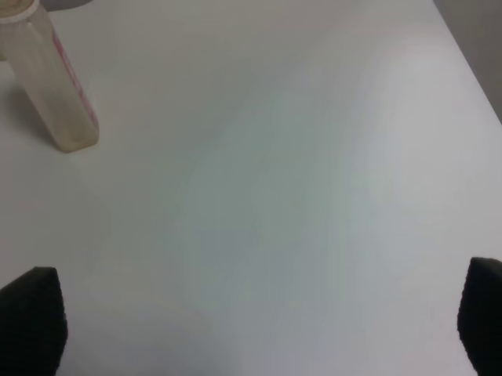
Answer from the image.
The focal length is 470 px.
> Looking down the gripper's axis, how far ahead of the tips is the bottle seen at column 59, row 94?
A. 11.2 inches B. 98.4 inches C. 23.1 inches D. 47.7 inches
A. 11.2 inches
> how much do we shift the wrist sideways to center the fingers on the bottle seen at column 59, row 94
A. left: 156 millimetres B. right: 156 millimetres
A. left: 156 millimetres
